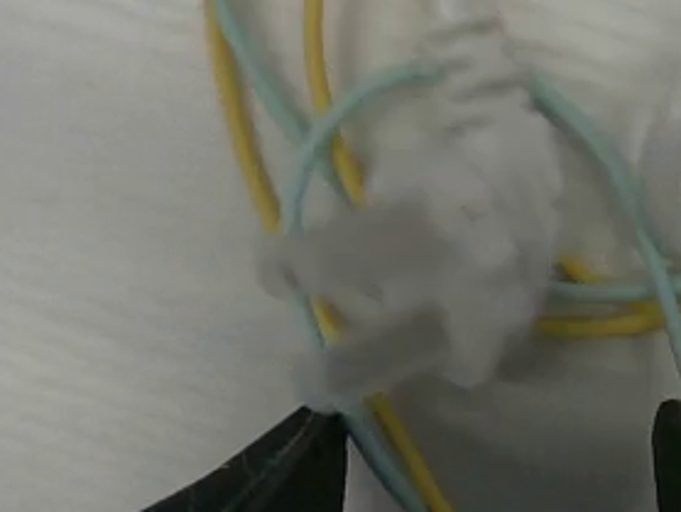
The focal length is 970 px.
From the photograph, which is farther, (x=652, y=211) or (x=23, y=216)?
(x=23, y=216)

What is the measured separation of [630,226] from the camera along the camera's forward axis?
149 mm

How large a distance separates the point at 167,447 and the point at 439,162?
2.67 inches

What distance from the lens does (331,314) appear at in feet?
0.502

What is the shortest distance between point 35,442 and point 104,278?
30mm

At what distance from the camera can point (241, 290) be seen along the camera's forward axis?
161 millimetres

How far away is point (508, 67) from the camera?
0.143m

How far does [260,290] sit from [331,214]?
17mm

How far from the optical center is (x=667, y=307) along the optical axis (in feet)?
0.474

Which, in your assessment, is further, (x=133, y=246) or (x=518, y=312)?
(x=133, y=246)

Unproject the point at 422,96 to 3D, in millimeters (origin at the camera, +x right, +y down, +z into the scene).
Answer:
(13, -25, 152)

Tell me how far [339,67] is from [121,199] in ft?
0.134

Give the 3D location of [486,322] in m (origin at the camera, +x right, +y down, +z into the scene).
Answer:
(0.020, 0.009, 0.133)

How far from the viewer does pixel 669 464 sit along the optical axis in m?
0.129

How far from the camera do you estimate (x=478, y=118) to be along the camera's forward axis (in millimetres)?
142

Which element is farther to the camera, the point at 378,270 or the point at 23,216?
the point at 23,216

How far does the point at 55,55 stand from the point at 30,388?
5.4 centimetres

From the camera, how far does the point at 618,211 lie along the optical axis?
0.494ft

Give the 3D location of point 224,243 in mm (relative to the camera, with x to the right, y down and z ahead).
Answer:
(-18, -2, 161)

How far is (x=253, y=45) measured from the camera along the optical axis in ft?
0.516

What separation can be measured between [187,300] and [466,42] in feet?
0.201
